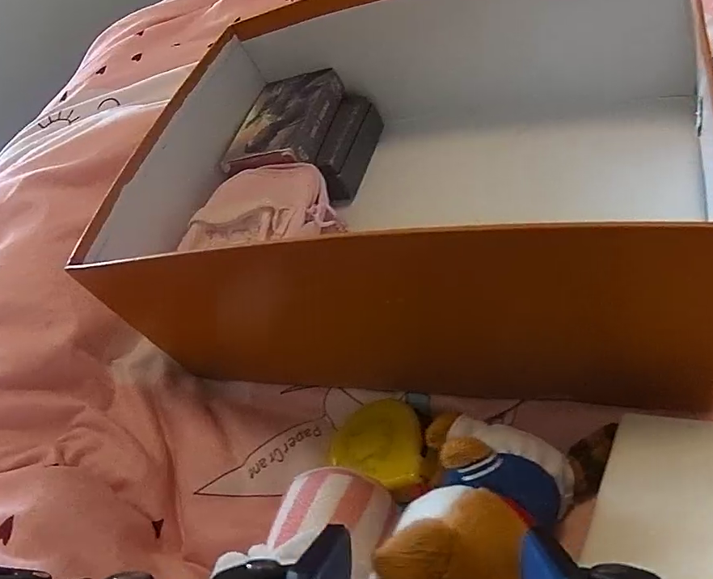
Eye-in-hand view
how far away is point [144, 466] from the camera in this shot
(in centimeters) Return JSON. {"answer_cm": 30.8}
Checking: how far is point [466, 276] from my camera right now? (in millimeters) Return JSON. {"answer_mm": 195}
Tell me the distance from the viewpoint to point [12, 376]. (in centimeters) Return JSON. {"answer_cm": 30.6}
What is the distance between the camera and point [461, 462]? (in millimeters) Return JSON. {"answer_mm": 198}
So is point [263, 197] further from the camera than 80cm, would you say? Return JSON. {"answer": false}
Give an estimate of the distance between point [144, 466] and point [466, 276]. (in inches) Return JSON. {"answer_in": 8.4}
